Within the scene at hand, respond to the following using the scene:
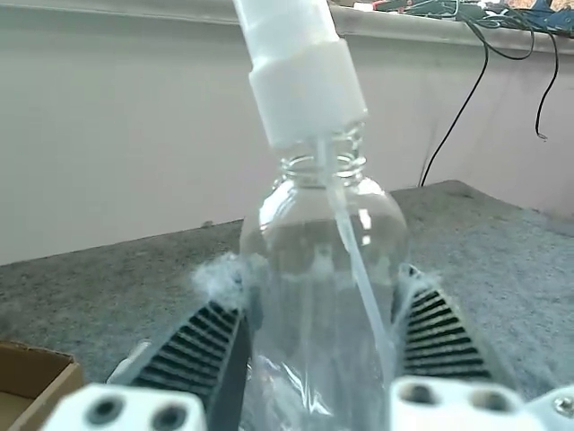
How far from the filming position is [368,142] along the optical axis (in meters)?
0.62

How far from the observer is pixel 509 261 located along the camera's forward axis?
466mm

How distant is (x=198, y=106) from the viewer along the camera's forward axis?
458 millimetres

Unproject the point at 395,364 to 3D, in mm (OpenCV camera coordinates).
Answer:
(25, 34, 93)

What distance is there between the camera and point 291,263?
106 millimetres

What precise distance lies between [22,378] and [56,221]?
0.21m

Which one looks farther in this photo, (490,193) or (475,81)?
(490,193)

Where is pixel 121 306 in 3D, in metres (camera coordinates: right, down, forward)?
(-0.145, 0.081, 0.356)

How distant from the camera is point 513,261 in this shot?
1.530ft

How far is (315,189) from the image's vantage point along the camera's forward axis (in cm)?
10.1

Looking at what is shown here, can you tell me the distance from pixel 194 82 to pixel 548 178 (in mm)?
934

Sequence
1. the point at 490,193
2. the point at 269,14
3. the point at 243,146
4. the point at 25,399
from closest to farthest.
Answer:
the point at 269,14 → the point at 25,399 → the point at 243,146 → the point at 490,193

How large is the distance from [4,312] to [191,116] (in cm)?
26.0

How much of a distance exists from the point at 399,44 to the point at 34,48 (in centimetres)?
45.8

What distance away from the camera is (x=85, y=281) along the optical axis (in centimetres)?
38.7

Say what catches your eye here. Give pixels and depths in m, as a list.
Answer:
- bottle [319, 250]: 0.103 m

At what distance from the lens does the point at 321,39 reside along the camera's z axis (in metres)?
0.09

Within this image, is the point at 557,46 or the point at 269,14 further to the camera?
the point at 557,46
